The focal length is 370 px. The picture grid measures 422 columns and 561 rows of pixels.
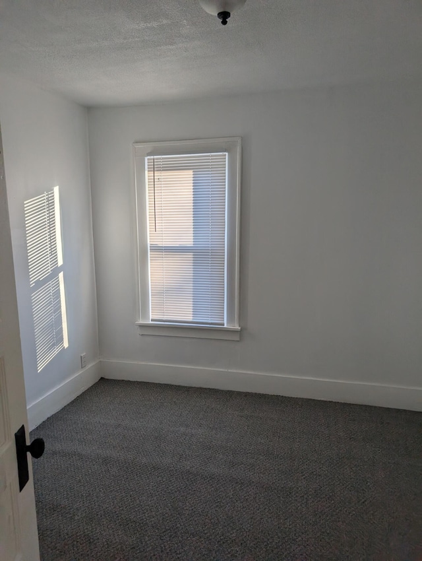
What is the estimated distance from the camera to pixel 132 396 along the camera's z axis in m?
3.30

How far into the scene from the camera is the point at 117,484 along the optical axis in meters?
2.21

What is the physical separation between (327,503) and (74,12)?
282 centimetres

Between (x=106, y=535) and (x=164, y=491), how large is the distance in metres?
0.40

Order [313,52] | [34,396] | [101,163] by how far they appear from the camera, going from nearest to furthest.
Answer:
[313,52], [34,396], [101,163]

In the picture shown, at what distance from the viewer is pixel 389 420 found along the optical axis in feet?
9.45

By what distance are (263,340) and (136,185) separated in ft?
5.91

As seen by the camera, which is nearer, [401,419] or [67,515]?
[67,515]

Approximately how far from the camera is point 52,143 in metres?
2.93

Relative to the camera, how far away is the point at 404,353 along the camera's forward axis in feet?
9.93

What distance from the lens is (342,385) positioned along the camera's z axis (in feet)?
10.4

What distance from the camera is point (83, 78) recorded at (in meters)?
2.62

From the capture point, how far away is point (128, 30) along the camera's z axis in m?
1.91

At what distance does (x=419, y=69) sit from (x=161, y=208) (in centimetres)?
218

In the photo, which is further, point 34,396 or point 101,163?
point 101,163

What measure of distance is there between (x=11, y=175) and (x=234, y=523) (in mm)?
2555

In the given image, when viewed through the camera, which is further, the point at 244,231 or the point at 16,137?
the point at 244,231

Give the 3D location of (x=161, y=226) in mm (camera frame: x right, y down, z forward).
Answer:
(-451, -487, 3354)

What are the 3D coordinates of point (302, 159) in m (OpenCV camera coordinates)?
(0.74, -0.98, 3.00)

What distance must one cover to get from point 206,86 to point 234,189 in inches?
32.0

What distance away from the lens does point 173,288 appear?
11.3 ft

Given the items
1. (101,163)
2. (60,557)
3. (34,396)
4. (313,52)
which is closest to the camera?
(60,557)

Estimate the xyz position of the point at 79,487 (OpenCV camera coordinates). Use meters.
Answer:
(-0.78, 1.22, 2.18)
